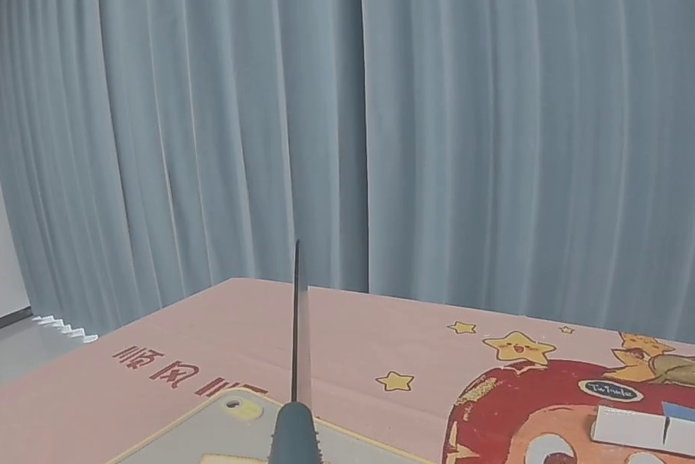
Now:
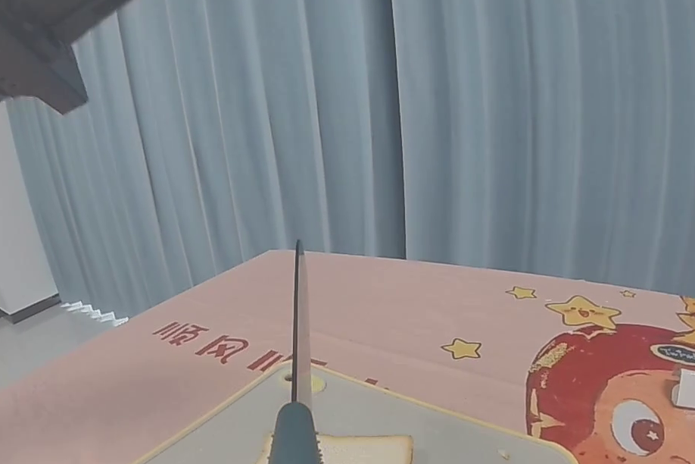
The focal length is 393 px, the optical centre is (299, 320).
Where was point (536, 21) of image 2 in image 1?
[500, 62]
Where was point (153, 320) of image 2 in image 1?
[116, 342]
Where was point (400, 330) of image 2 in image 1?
[340, 362]
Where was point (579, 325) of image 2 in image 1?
[511, 360]
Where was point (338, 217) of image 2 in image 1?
[305, 248]
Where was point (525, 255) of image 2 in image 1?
[484, 291]
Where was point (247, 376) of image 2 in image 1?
[194, 400]
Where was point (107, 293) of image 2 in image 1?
[77, 309]
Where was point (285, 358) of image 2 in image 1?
[230, 385]
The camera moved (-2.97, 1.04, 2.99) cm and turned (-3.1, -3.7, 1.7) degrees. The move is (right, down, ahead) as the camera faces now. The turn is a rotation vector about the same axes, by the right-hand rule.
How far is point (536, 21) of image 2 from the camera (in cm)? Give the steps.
Same point in image 1: (500, 62)
Lens distortion: too large to triangulate
Depth ≈ 68.5 cm
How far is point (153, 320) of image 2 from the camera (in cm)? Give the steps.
Same point in image 1: (116, 342)
Lens distortion: too large to triangulate
Depth ≈ 50.5 cm
